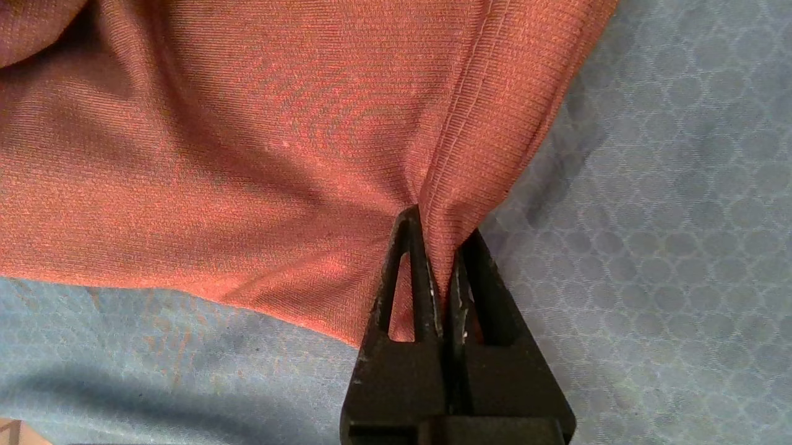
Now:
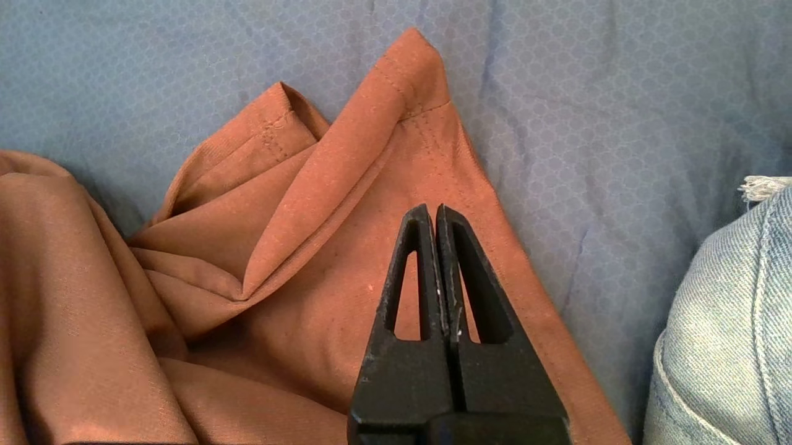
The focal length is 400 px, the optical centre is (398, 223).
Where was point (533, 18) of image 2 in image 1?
out of view
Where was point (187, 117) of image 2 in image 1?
out of view
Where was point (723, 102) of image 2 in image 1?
out of view
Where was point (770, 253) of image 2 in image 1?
out of view
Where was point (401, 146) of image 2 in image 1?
out of view
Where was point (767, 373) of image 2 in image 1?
out of view
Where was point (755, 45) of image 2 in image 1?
out of view
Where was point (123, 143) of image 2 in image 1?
out of view
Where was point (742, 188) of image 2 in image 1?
out of view
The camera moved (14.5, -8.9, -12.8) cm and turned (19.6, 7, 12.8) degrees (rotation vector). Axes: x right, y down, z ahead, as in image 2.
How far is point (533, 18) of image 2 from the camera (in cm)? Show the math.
Same point in image 1: out of view, so can't triangulate
Depth ~ 21.7 cm
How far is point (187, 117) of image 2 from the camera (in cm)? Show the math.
Same point in image 1: out of view, so can't triangulate
Depth ~ 24.1 cm
